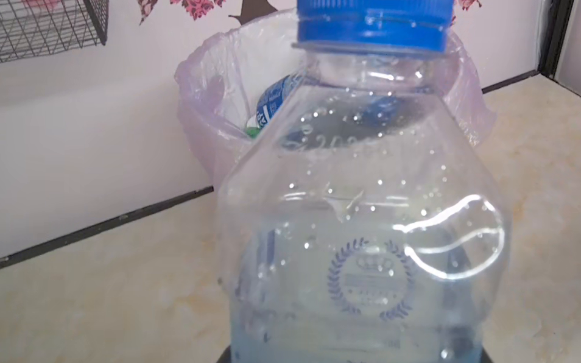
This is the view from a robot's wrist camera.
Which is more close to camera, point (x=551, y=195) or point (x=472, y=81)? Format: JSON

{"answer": "point (x=472, y=81)"}

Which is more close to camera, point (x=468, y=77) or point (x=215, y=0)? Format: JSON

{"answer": "point (x=468, y=77)"}

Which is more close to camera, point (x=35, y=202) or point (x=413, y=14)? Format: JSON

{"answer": "point (x=413, y=14)"}

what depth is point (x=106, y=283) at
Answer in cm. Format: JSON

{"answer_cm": 62.9}

